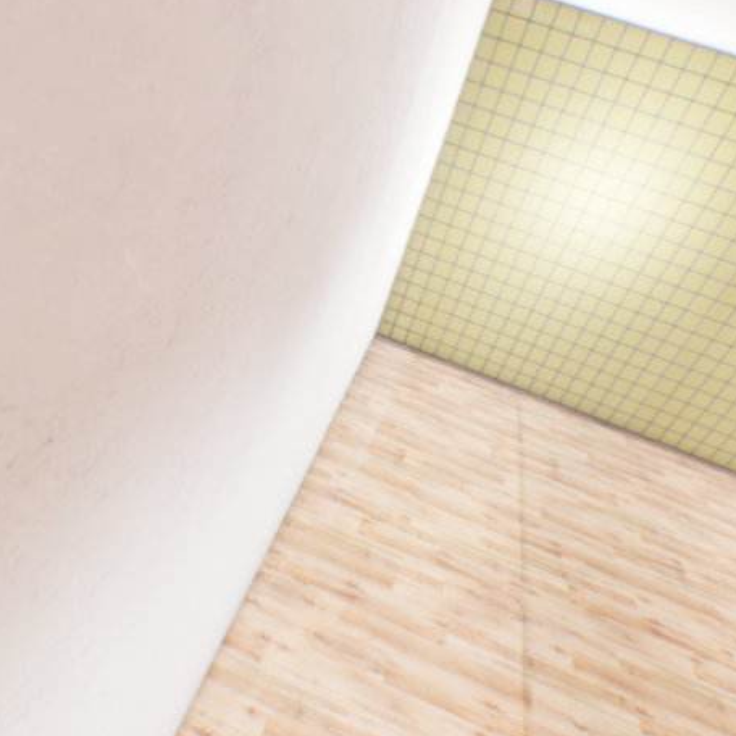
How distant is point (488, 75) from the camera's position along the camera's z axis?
547 cm

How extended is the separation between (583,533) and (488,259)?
10.9 feet

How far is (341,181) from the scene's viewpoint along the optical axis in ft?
5.95

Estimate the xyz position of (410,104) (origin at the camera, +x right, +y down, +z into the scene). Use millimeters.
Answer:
(225, -1415, 2647)

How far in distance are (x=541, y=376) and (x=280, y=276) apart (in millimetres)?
6299

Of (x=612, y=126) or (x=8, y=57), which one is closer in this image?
(x=8, y=57)

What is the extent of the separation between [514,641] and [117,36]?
15.6ft

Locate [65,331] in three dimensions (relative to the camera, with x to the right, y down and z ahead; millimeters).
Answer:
(-395, -50, 660)

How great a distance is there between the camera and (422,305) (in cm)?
710

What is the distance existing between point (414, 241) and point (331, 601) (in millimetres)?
4363

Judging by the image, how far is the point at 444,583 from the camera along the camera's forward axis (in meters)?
4.54

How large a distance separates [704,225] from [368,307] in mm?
4014

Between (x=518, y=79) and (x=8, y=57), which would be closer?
(x=8, y=57)

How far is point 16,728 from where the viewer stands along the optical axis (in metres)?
1.01

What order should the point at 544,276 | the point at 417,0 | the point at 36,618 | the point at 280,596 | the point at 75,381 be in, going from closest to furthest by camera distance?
the point at 75,381 < the point at 36,618 < the point at 417,0 < the point at 280,596 < the point at 544,276

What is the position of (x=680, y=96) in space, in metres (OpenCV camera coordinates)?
(3.22, -2.83, 5.20)

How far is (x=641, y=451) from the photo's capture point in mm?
7031

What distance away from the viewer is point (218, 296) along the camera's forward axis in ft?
3.68

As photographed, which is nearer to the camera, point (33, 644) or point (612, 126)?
point (33, 644)

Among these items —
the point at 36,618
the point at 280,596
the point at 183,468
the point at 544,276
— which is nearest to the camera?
the point at 36,618

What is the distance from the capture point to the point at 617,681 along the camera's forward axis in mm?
4312

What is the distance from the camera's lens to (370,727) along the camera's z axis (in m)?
3.54

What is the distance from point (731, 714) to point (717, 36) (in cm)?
548
